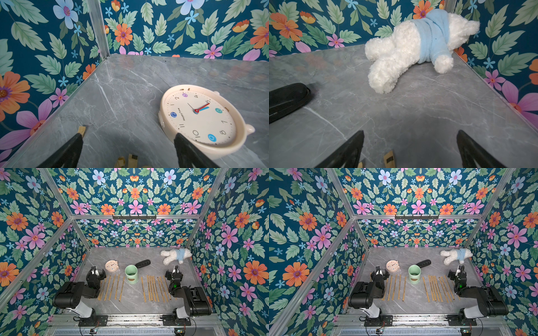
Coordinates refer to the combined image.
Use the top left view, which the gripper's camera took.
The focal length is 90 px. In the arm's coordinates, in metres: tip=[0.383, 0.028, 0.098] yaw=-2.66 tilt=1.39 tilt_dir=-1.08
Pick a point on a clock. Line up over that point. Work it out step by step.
Clock: pixel (200, 116)
Spot straight below the gripper: (133, 165)
Error right in the picture ≈ 0.123 m
Error up in the picture ≈ 0.055 m
Picture right, in the arm's axes = (cos(yaw), sin(yaw)) = (cos(-2.66), sin(-2.66)) = (-0.886, -0.463)
Picture up, in the arm's axes = (-sin(yaw), cos(yaw)) = (0.463, -0.886)
Move = error right × picture right + error up × picture up = 0.123 × (-0.886, -0.463) + 0.055 × (0.463, -0.886) = (-0.084, -0.106) m
Target = tip + move = (0.383, 0.028) + (-0.084, -0.106) = (0.299, -0.078) m
Length of the move = √((-0.084)² + (-0.106)²) = 0.135 m
Already lined up (within 0.02 m)? 0.135 ≥ 0.02, so no
